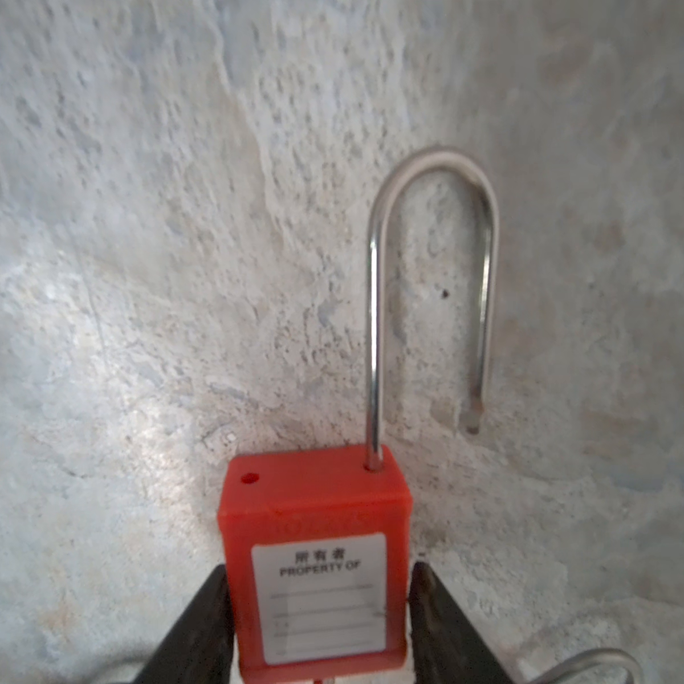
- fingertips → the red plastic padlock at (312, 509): 0.033m
